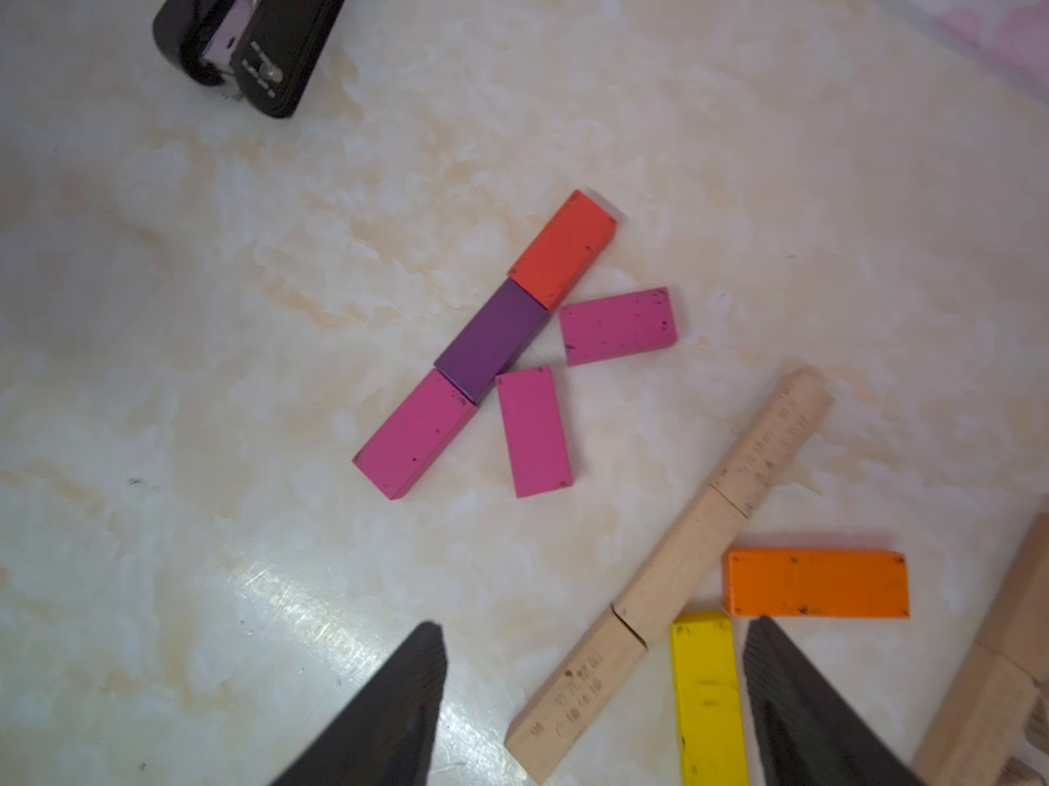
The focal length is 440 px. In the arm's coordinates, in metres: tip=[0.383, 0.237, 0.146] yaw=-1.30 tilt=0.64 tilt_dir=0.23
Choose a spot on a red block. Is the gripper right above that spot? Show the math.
Red block: at (562, 247)
Spot straight below the gripper: (582, 547)
Error right in the picture ~ -0.011 m
Error up in the picture ~ 0.150 m
Picture right, in the arm's axes = (cos(yaw), sin(yaw)) = (cos(-1.30), sin(-1.30)) = (0.267, -0.964)
Picture up, in the arm's axes = (-sin(yaw), cos(yaw)) = (0.964, 0.267)
Move = error right * picture right + error up * picture up = -0.011 * (0.267, -0.964) + 0.150 * (0.964, 0.267) = (0.142, 0.051) m
Goal = tip + move = (0.383, 0.237) + (0.142, 0.051) = (0.525, 0.288) m
Length of the move = sqrt(0.142**2 + 0.051**2) = 0.151 m
Lined up (within 0.02 m)? 0.151 >= 0.02, so no
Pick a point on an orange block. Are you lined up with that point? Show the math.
Orange block: at (814, 584)
Spot straight below the gripper: (582, 547)
Error right in the picture ~ 0.114 m
Error up in the picture ~ -0.014 m
Picture right, in the arm's axes = (cos(yaw), sin(yaw)) = (cos(-1.30), sin(-1.30)) = (0.267, -0.964)
Picture up, in the arm's axes = (-sin(yaw), cos(yaw)) = (0.964, 0.267)
Move = error right * picture right + error up * picture up = 0.114 * (0.267, -0.964) + (-0.014) * (0.964, 0.267) = (0.017, -0.114) m
Goal = tip + move = (0.383, 0.237) + (0.017, -0.114) = (0.400, 0.123) m
Length of the move = sqrt(0.017**2 + (-0.114)**2) = 0.115 m
Lined up (within 0.02 m)? 0.115 >= 0.02, so no
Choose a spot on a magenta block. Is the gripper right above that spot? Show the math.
Magenta block: at (414, 437)
Spot straight below the gripper: (582, 547)
Error right in the picture ~ -0.086 m
Error up in the picture ~ 0.052 m
Picture right, in the arm's axes = (cos(yaw), sin(yaw)) = (cos(-1.30), sin(-1.30)) = (0.267, -0.964)
Picture up, in the arm's axes = (-sin(yaw), cos(yaw)) = (0.964, 0.267)
Move = error right * picture right + error up * picture up = -0.086 * (0.267, -0.964) + 0.052 * (0.964, 0.267) = (0.027, 0.097) m
Goal = tip + move = (0.383, 0.237) + (0.027, 0.097) = (0.410, 0.334) m
Length of the move = sqrt(0.027**2 + 0.097**2) = 0.101 m
Lined up (within 0.02 m)? 0.101 >= 0.02, so no
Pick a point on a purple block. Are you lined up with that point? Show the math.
Purple block: at (493, 342)
Spot straight below the gripper: (582, 547)
Error right in the picture ~ -0.047 m
Error up in the picture ~ 0.099 m
Picture right, in the arm's axes = (cos(yaw), sin(yaw)) = (cos(-1.30), sin(-1.30)) = (0.267, -0.964)
Picture up, in the arm's axes = (-sin(yaw), cos(yaw)) = (0.964, 0.267)
Move = error right * picture right + error up * picture up = -0.047 * (0.267, -0.964) + 0.099 * (0.964, 0.267) = (0.083, 0.072) m
Goal = tip + move = (0.383, 0.237) + (0.083, 0.072) = (0.466, 0.309) m
Length of the move = sqrt(0.083**2 + 0.072**2) = 0.110 m
Lined up (within 0.02 m)? 0.110 >= 0.02, so no
